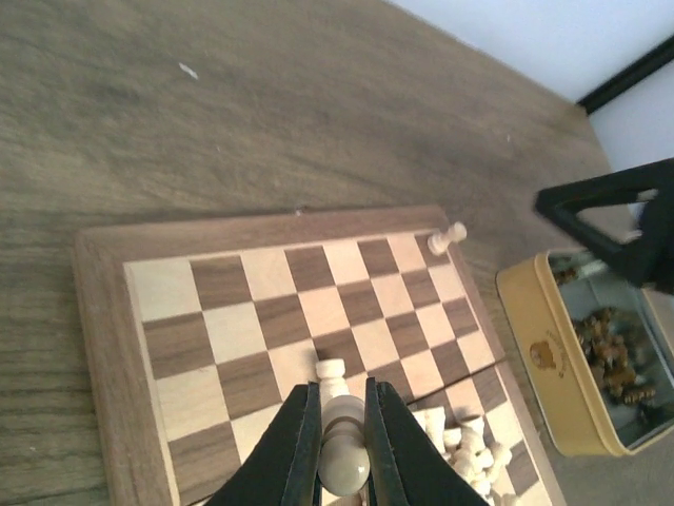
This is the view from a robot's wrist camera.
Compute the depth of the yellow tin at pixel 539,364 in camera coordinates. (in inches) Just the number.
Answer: 14.9
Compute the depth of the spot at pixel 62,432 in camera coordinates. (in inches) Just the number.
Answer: 7.6
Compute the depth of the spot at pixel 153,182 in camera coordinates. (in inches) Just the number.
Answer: 10.5
